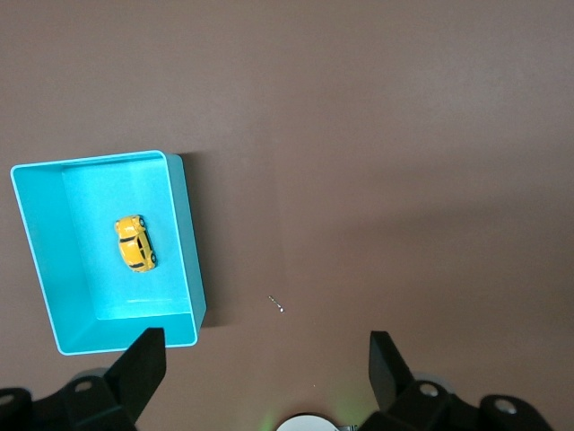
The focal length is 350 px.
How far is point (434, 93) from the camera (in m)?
0.544
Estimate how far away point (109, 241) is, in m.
0.596
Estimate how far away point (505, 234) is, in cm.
59.5
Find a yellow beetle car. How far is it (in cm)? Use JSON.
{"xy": [138, 255], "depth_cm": 57.2}
